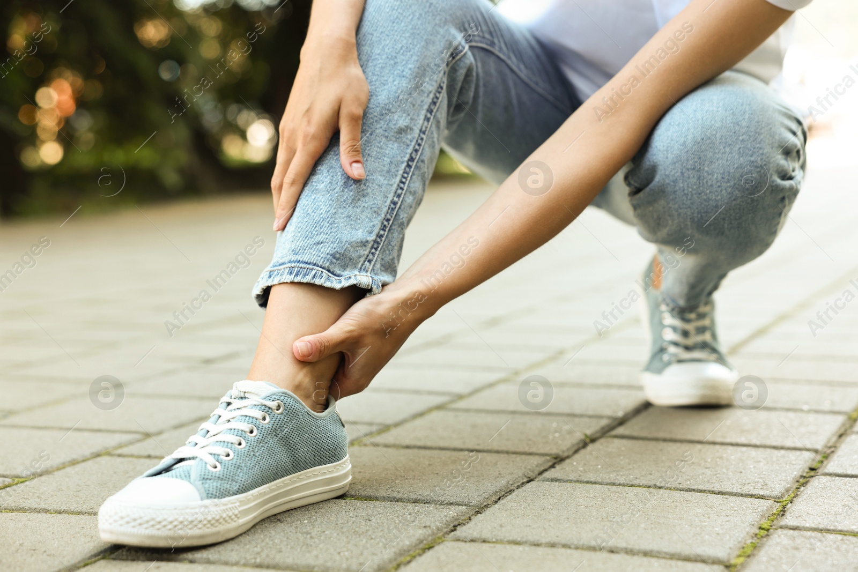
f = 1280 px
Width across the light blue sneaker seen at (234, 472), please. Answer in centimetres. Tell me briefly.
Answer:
9.8 centimeters, roughly.
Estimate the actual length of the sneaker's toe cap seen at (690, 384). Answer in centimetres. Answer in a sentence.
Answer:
My estimate is 10.4 centimeters.
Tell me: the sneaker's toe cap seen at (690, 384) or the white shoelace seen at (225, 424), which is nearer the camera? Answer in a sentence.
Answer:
The closer one is the white shoelace.
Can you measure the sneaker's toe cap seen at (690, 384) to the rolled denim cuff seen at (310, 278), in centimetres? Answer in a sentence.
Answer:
They're about 53.0 centimeters apart.
